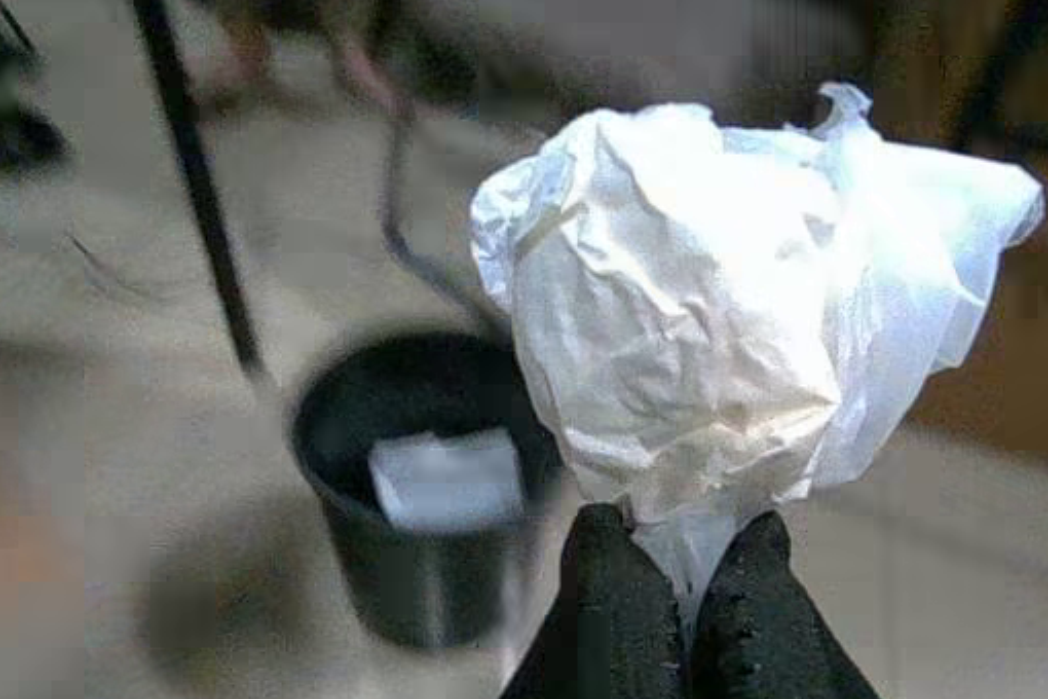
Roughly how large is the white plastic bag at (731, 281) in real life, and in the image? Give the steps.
True size ~ 5.1 cm
Opposite edges: (546, 426), (906, 146)
Apparent size = sqrt((906 - 546)**2 + (426 - 146)**2) = 456 px
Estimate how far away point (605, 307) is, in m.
0.08
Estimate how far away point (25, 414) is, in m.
0.92
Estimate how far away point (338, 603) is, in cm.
83.7
